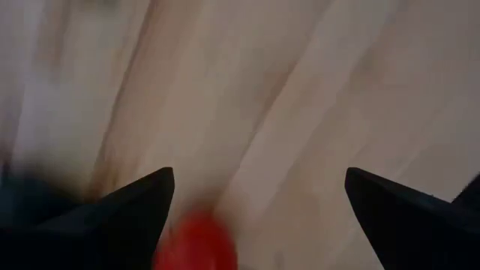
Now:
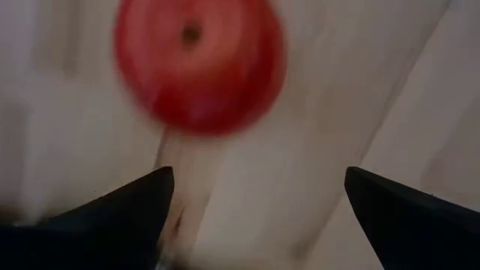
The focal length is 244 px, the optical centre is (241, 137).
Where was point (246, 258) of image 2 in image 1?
hidden
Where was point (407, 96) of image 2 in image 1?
[269, 126]
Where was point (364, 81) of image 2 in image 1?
[238, 112]
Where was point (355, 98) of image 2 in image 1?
[232, 123]
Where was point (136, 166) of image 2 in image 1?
[82, 152]
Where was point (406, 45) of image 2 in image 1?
[266, 91]
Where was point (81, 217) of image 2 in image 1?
on the gripper
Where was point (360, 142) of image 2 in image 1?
[237, 155]
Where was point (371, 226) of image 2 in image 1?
on the gripper
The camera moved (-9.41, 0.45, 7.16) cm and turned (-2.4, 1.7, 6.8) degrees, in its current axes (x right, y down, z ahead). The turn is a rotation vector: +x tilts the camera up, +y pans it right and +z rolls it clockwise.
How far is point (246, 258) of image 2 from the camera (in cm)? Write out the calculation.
Same point in image 1: hidden, so can't triangulate
Depth by eye ≈ 20.1 cm
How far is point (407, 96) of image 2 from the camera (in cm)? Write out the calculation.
Same point in image 1: (269, 126)
Lens distortion: small
Without the rotation = (269, 126) rotated by (2.4, -1.7, -6.8) degrees = (260, 113)
Disparity in x = 260 - 407 = -147 px
Pixels from centre = 260 - 241 = 19 px
Depth = (focal length · move right - pixels from centre · move ahead) / disparity = (244 · (-9.41) - 19 · 7.16) / (-147) = (-2296.04 - 136.04) / (-147) = -2432.08 / (-147) = 16.5 cm
